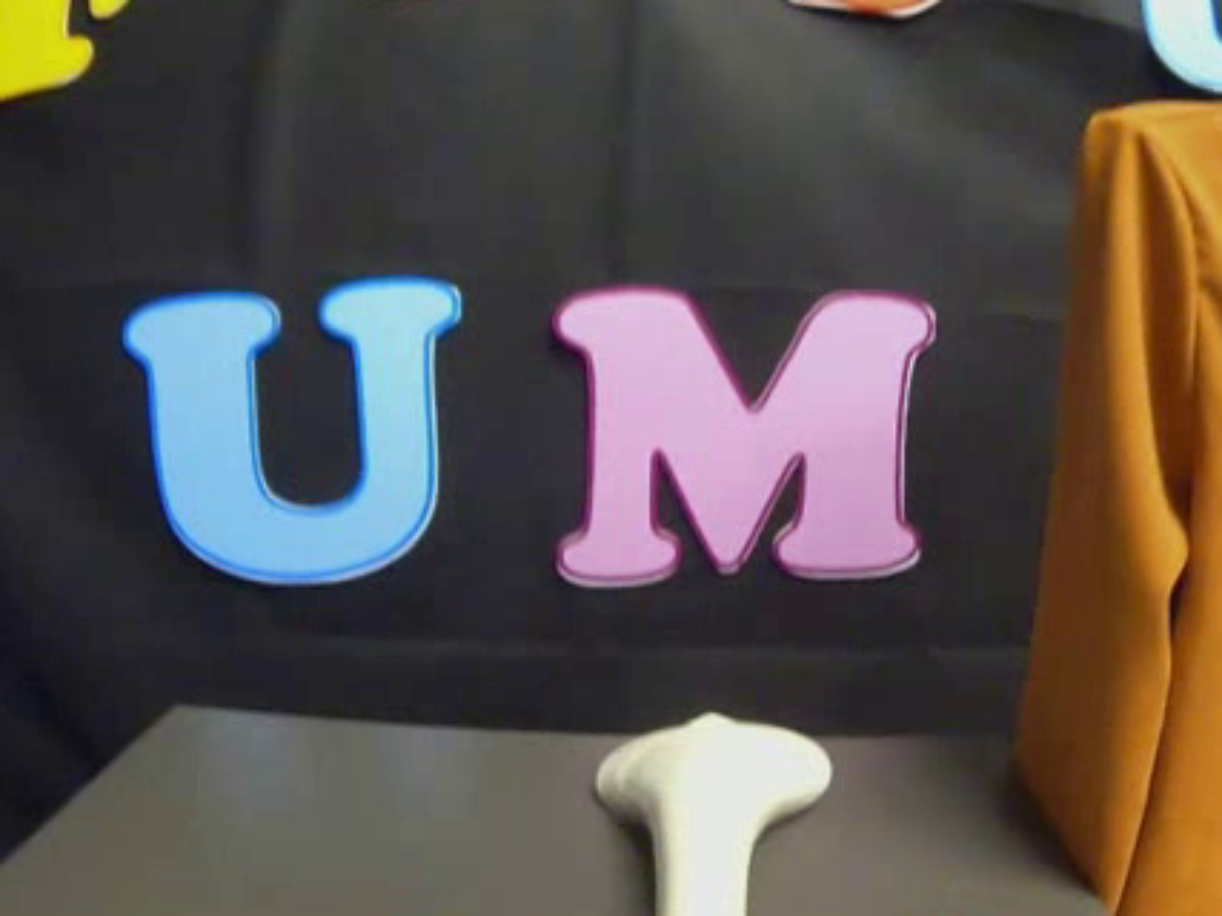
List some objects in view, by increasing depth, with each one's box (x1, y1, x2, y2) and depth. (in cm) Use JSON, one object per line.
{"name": "white garment steamer head", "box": [595, 713, 833, 867], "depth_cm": 44.7}
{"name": "blue letter U", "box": [123, 278, 461, 587], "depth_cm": 76.4}
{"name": "pink letter M", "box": [555, 289, 936, 587], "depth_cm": 86.0}

